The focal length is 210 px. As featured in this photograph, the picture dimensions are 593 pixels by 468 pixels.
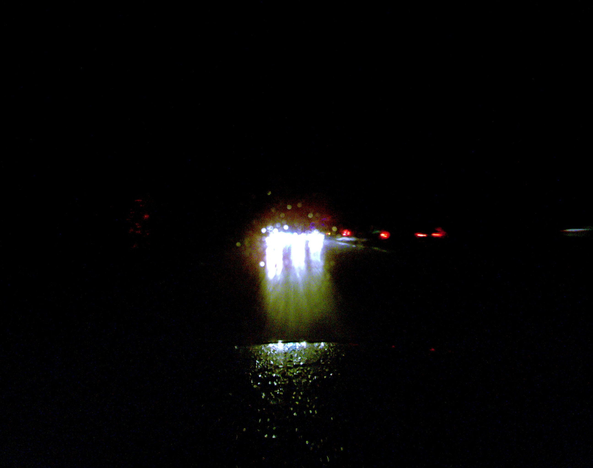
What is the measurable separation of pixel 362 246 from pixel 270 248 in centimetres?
1078

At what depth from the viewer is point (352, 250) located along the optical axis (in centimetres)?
1869

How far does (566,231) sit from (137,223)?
30507 millimetres

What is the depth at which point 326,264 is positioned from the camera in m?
11.5

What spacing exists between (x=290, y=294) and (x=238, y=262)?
509 inches

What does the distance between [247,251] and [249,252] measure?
2.43 m

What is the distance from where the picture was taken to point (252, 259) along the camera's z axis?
15.1 metres

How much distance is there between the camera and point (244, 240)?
3846 cm

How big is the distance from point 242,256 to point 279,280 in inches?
397

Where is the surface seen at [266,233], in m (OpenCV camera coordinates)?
(-10.50, -0.95, 69.49)

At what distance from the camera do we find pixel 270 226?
65548 mm

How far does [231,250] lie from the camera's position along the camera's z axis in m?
24.4

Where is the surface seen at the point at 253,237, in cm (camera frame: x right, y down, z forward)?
(-1073, 41, 5085)

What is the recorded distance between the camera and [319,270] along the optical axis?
9.53 m

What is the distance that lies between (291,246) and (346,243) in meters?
8.00

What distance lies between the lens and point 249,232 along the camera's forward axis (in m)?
45.8

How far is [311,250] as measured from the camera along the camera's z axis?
70.4ft

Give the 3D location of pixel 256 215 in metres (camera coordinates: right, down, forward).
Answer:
(-8.61, -4.38, 43.49)
